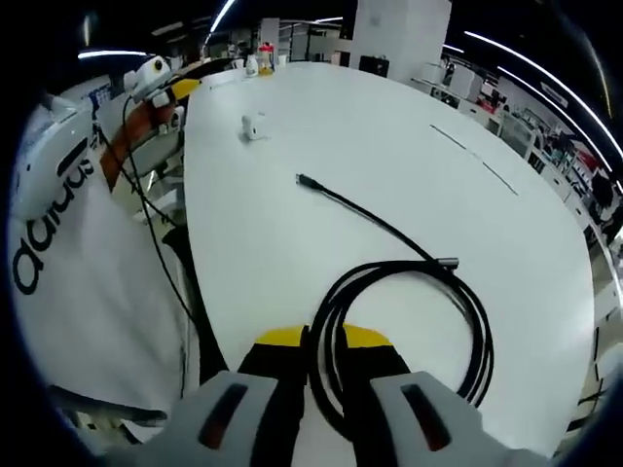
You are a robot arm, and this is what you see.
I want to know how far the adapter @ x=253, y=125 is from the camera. 27.1 cm.
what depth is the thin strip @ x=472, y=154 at 38.2 cm.
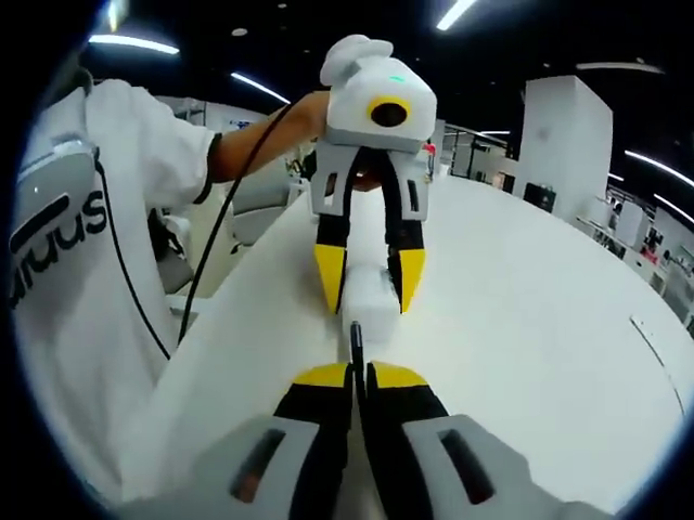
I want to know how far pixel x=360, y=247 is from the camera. 29.0 cm.
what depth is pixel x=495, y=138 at 445.7 cm.
